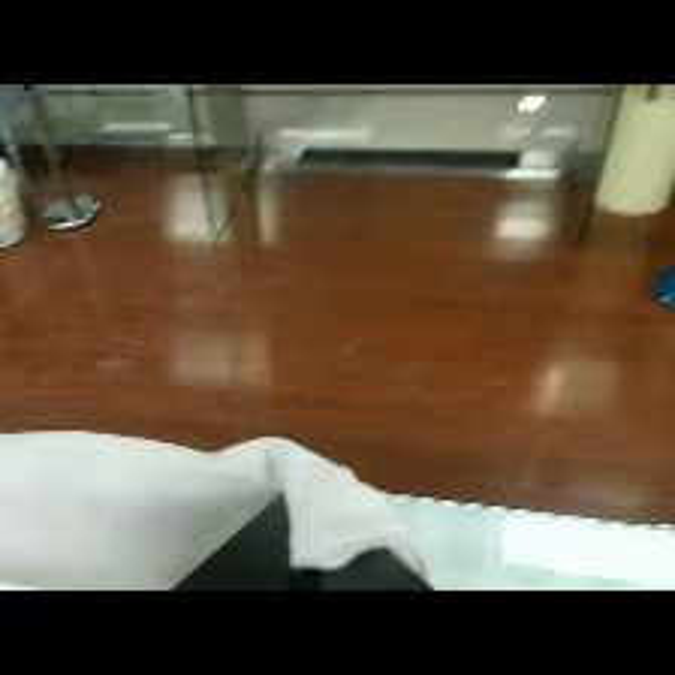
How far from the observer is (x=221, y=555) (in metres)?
0.146
